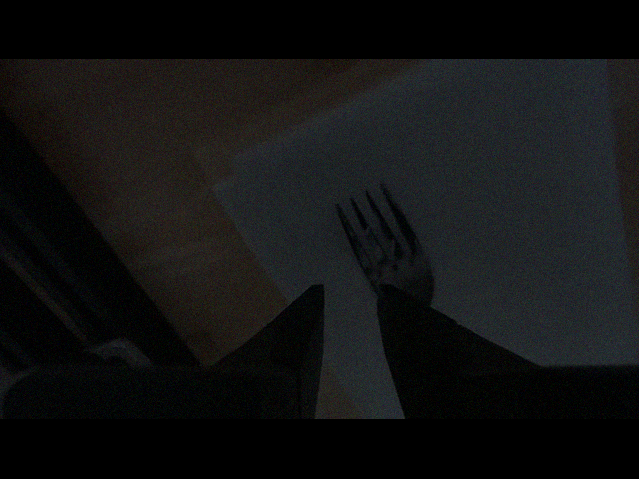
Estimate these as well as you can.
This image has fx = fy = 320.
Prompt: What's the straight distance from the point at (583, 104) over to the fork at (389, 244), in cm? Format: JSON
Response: {"estimate_cm": 7.7}

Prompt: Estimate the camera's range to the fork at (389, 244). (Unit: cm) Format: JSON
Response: {"estimate_cm": 12.8}

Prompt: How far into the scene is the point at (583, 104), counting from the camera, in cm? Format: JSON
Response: {"estimate_cm": 10.2}

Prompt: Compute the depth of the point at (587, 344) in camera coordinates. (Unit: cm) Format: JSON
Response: {"estimate_cm": 14.0}

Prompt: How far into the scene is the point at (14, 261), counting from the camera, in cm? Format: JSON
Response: {"estimate_cm": 12.6}

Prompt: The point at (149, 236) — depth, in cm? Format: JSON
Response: {"estimate_cm": 13.5}

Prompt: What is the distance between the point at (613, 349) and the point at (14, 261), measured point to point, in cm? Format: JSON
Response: {"estimate_cm": 25.3}

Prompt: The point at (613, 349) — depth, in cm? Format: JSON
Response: {"estimate_cm": 14.0}

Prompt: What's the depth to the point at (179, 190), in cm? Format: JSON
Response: {"estimate_cm": 12.5}

